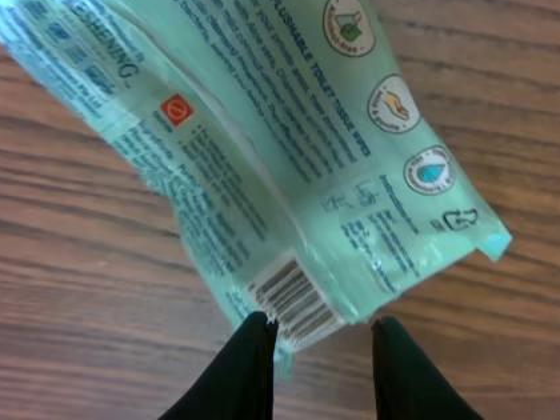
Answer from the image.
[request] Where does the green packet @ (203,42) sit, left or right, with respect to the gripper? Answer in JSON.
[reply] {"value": "left"}
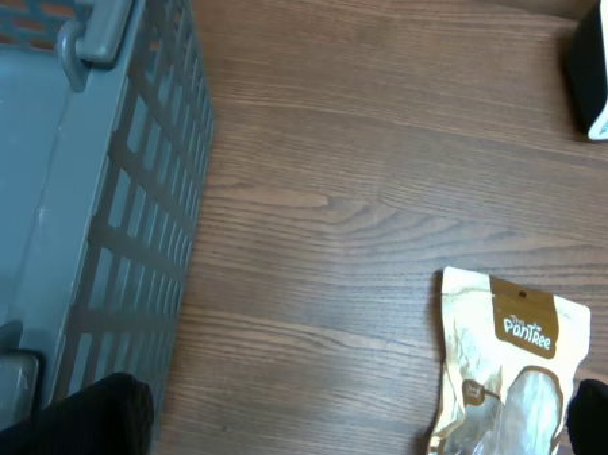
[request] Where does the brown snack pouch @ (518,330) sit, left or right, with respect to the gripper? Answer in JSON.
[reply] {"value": "right"}
